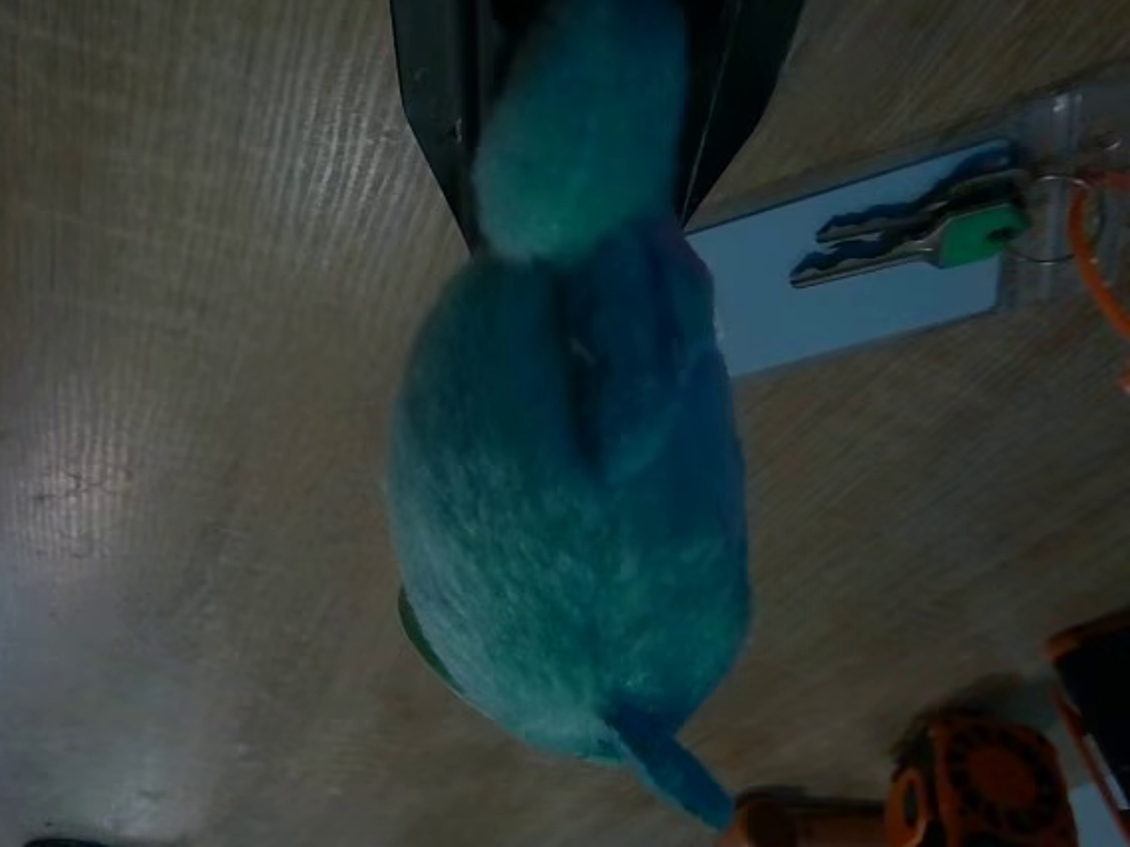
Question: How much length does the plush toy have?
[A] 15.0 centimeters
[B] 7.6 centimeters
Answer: B

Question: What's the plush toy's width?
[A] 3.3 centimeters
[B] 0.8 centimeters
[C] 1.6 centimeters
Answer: A

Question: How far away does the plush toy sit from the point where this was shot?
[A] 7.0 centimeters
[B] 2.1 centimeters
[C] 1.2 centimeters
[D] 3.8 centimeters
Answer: A

